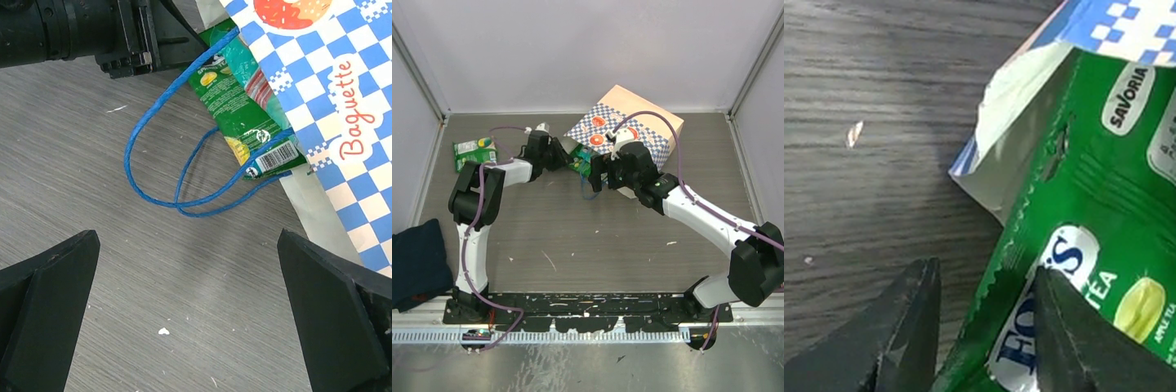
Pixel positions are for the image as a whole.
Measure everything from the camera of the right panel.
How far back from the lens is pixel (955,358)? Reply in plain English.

The depth is 0.133m.

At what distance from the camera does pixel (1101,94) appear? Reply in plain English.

Around 0.143m.

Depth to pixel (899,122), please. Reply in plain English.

Depth: 0.144m.

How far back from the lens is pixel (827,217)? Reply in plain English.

It's roughly 0.136m from the lens.

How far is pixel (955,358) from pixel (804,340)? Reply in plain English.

I get 0.032m.

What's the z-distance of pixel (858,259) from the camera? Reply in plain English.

Its depth is about 0.141m.

